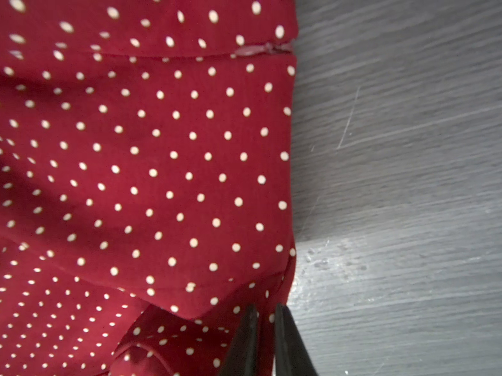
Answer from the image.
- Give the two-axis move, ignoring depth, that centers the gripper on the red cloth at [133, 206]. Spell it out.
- Seven centimetres left and three centimetres up
